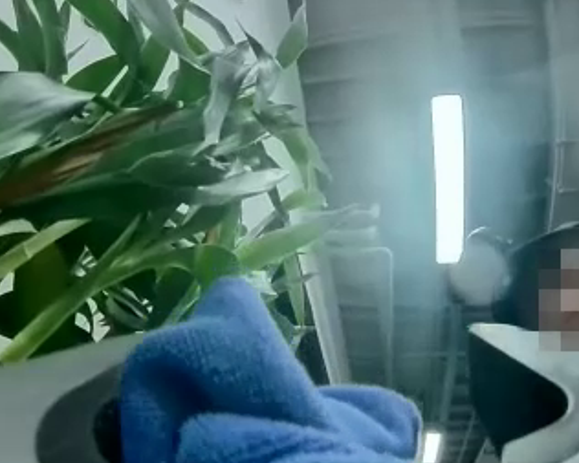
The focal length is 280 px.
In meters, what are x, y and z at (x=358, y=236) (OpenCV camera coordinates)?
(0.515, 0.048, 2.056)

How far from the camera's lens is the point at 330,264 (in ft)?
9.037

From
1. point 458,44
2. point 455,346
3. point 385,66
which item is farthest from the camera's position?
point 455,346

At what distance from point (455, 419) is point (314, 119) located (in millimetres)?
4594

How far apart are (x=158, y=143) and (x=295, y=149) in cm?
29.6

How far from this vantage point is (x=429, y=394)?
3.225 metres

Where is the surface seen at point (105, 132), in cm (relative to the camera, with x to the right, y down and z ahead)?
(-11.0, -5.4, 14.7)

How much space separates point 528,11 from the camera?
45.19 inches

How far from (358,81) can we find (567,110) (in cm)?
154.2

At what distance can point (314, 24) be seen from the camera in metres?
1.832

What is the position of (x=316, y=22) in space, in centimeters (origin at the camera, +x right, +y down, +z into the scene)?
(14.8, -164.0, 181.9)

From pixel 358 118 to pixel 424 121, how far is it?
1.747 ft

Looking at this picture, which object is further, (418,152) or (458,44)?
(418,152)

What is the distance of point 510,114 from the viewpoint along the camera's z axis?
1558 millimetres

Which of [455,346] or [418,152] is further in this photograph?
[455,346]

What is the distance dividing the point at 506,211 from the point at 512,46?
1.363 meters

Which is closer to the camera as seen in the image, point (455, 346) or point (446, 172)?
point (446, 172)

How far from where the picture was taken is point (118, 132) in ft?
0.493

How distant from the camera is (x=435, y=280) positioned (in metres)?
2.443

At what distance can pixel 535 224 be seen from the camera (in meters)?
1.821

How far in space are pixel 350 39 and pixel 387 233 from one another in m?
1.691

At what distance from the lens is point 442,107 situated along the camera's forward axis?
4.897ft

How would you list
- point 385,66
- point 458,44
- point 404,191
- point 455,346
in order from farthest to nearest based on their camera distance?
point 455,346, point 404,191, point 385,66, point 458,44
